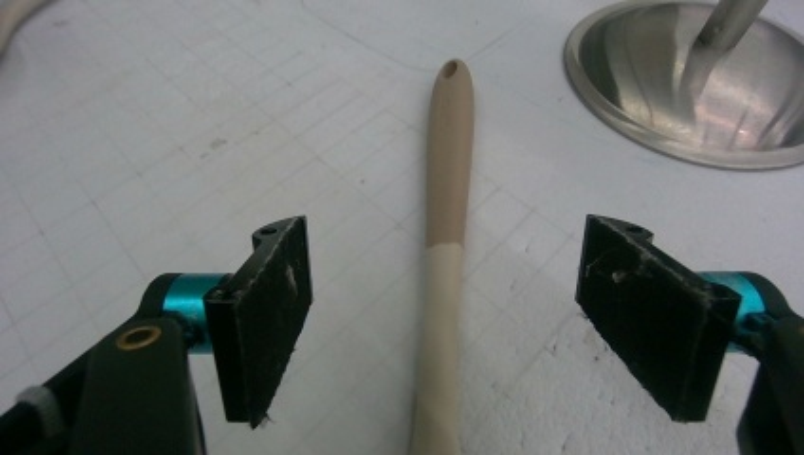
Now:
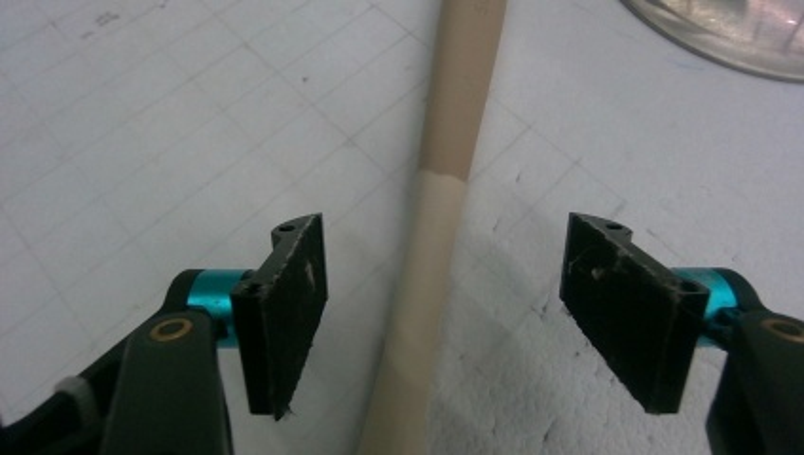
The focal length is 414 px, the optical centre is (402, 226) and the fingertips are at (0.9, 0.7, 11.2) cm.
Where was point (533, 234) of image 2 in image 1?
[542, 290]
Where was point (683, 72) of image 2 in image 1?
[648, 166]
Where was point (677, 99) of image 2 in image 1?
[647, 187]
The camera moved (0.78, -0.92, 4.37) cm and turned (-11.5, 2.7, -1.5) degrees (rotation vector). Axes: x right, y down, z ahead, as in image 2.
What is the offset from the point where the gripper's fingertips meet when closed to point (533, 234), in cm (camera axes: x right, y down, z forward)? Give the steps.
Same point in image 1: (542, 290)
Lens distortion: small
Without the rotation = (542, 290) rotated by (11.5, -2.7, 1.5) degrees = (518, 209)
Disparity in y = 209 - 234 = -25 px
Pixels from centre = 209 - 226 = -17 px
Depth = (focal length * move down - pixels from centre * move ahead) / disparity = (414 * (-0.92) - (-17) * 4.37) / (-25) = (-380.88 - (-74.29)) / (-25) = -306.59 / (-25) = 12.3 cm
Right of the camera = (x - centre x) * depth / focal length = (533 - 402) * 12.3 / 414 = 3.9 cm
Down from the camera = (y - centre y) * depth / focal length = (234 - 226) * 12.3 / 414 = 0.2 cm
From the fingertips = (right, down, depth) - fingertips = (3.9, 0.2, 12.3) - (0.9, 0.7, 11.2) = (3.0, -0.5, 1.1) cm
If I closed now, would that point be between the fingertips? maybe
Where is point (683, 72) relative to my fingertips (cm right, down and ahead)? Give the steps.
Same point in image 1: (648, 166)
Lens distortion: small
Without the rotation = (648, 166) rotated by (11.5, -2.7, 1.5) degrees = (636, 87)
Disparity in x = 636 - 683 = -47 px
Pixels from centre = 636 - 402 = 234 px
Depth = (focal length * move right - pixels from centre * move ahead) / disparity = (414 * 0.78 - 234 * 4.37) / (-47) = (322.92 - 1022.58) / (-47) = -699.66 / (-47) = 14.9 cm
Right of the camera ~ 10.3 cm
Down from the camera ~ -5.6 cm
From the fingertips = (right, down, depth) - fingertips = (10.3, -5.6, 14.9) - (0.9, 0.7, 11.2) = (9.4, -6.3, 3.7) cm
If I closed now, would that point be between the fingertips? no
